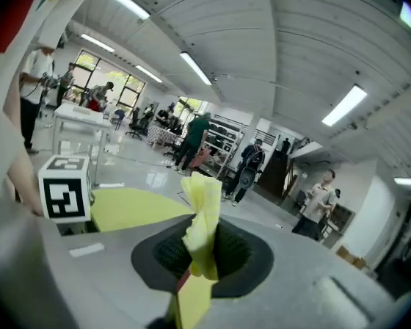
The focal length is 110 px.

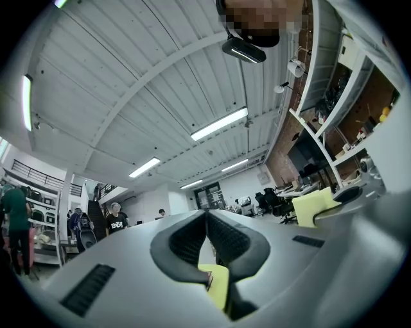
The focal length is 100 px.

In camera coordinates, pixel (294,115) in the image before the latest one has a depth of 2.44 metres.
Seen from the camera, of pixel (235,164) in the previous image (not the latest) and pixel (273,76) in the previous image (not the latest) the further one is pixel (235,164) in the previous image (not the latest).
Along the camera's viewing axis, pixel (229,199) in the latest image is 4.97 metres out.
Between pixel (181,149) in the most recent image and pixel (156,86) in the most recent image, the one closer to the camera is pixel (156,86) in the most recent image.
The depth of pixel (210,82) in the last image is 1.32 metres.
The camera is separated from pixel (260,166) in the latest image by 5.06 metres.
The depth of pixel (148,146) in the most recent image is 2.21 metres.
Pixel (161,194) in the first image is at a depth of 1.67 metres.
